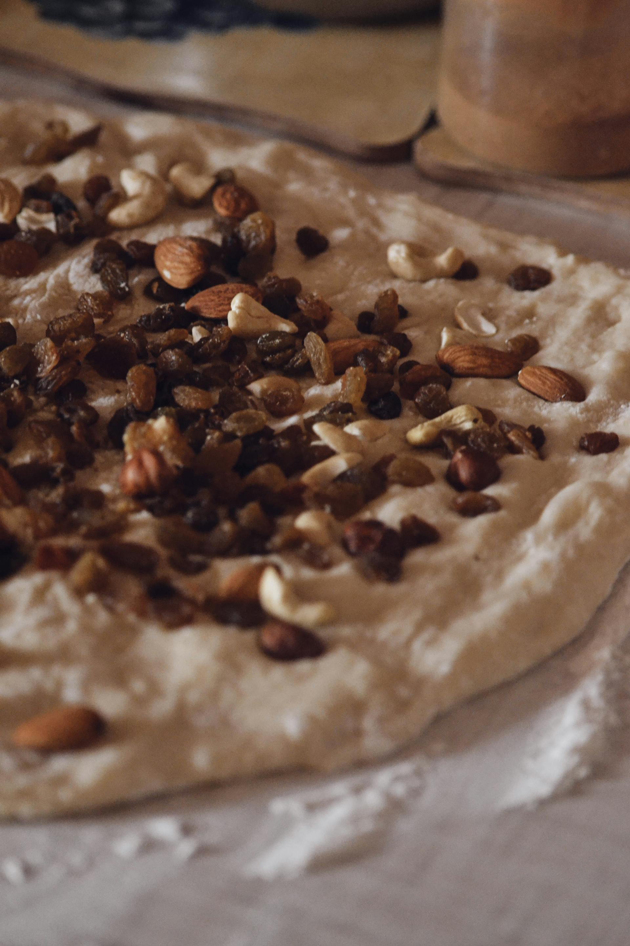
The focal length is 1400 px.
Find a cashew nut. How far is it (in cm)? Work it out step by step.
Position in the image: (445, 423)
Edges: (407, 440), (480, 411)
Apparent size = sqrt((480 - 407)^2 + (440 - 411)^2) = 79 px
Physical size ≈ 2.1 cm
Depth = focal length * physical size / apparent size = 1400 * 2.1 / 79 = 37.2 cm
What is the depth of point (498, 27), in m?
0.466
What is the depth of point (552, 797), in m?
0.311
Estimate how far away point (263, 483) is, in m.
0.355
